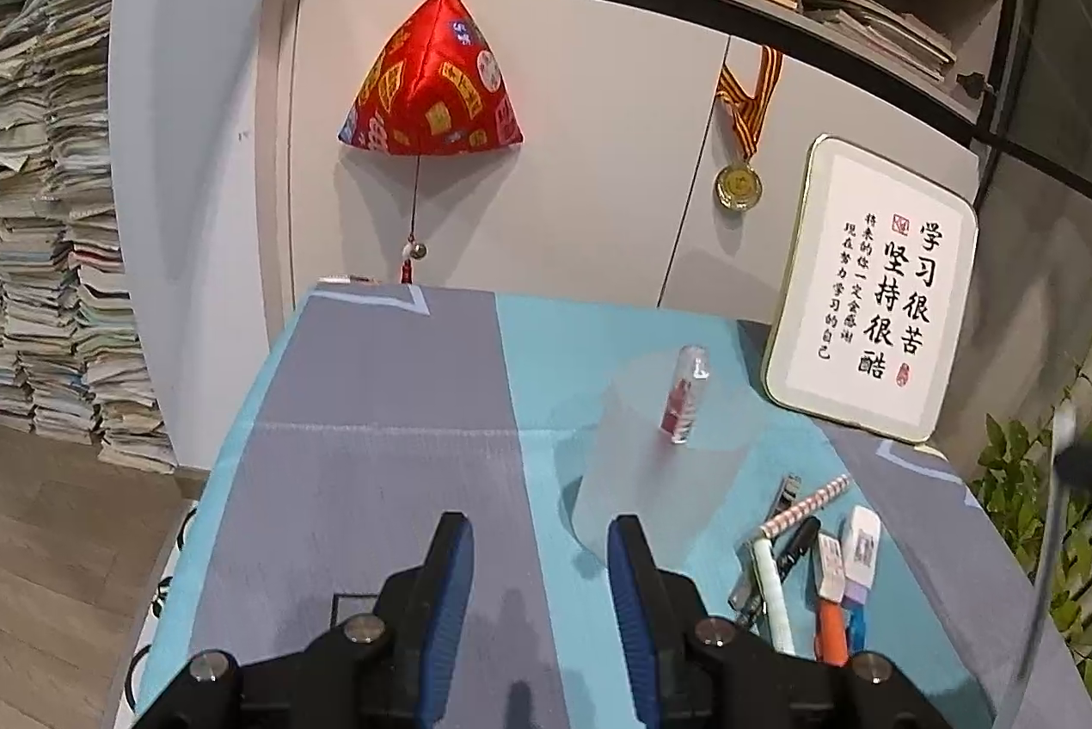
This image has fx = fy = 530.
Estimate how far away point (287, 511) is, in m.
0.248
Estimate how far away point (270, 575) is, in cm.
21.6
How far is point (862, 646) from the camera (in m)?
0.228
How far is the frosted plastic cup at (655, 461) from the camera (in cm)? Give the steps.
Physical span ≈ 6.6 cm
Edge pixels: (593, 441), (730, 487)
Span in the image = √((730 - 593)² + (487 - 441)²) = 145 px
Distance = focal length · physical span / span in the image = 530 · 6.6 / 145 = 24.1 cm
